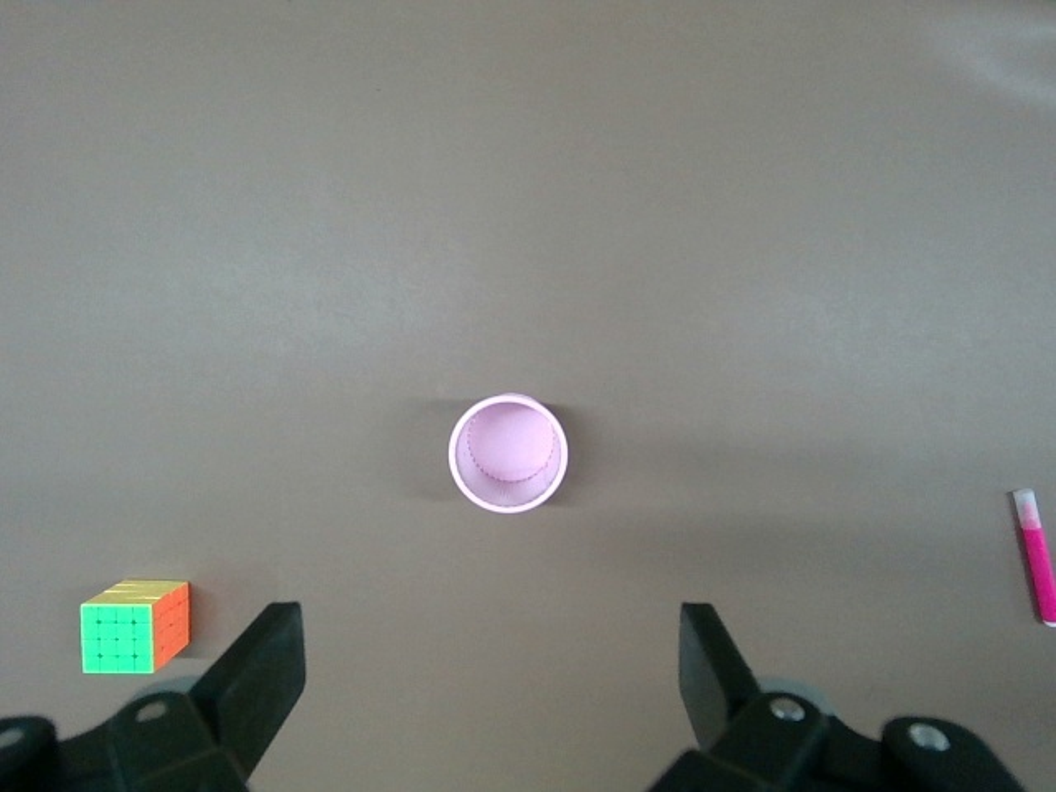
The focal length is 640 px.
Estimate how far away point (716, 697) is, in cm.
11.9
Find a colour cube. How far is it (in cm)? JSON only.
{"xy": [137, 622], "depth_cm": 52.7}
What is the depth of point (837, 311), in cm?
57.9
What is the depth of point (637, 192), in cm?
56.8
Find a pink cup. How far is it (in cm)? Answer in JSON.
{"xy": [507, 454], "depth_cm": 57.9}
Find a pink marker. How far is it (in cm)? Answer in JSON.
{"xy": [1025, 495], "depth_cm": 58.9}
